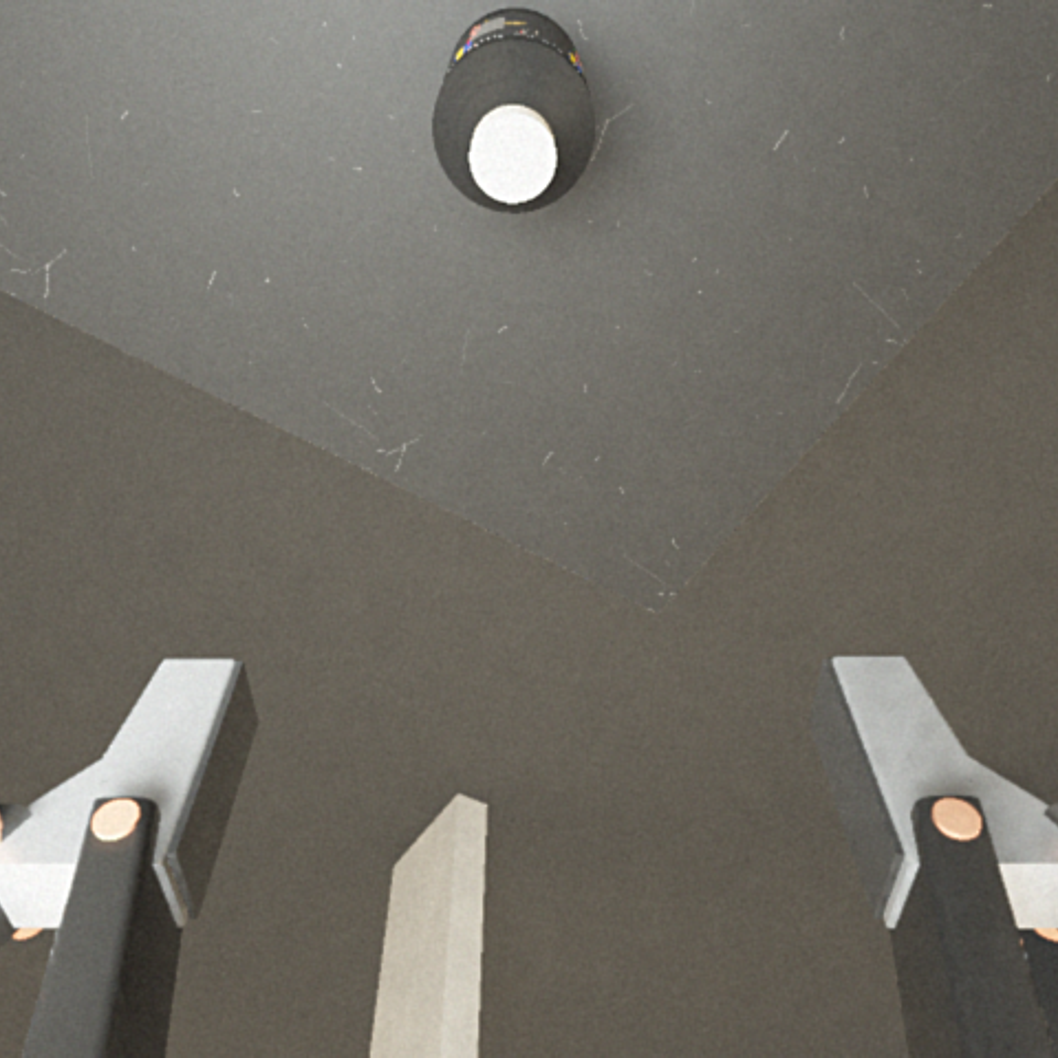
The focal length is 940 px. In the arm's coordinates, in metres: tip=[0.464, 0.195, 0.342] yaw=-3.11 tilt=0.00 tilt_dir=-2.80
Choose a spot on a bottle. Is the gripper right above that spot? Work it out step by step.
Bottle: pixel (514, 113)
Spot straight below the gripper: (525, 164)
Offset right in the picture ~ -0.003 m
Offset up in the picture ~ 0.017 m
Picture right, in the arm's axes = (cos(yaw), sin(yaw)) = (cos(-3.11), sin(-3.11)) = (-1.000, -0.032)
Picture up, in the arm's axes = (-sin(yaw), cos(yaw)) = (0.032, -1.000)
Move = offset right * picture right + offset up * picture up = -0.003 * (-1.000, -0.032) + 0.017 * (0.032, -1.000) = (0.004, -0.017) m
New position = tip + move = (0.464, 0.195) + (0.004, -0.017) = (0.468, 0.178) m
Length of the move = sqrt(0.004**2 + (-0.017)**2) = 0.017 m
Lined up (within 0.02 m)? 0.017 < 0.02, so yes
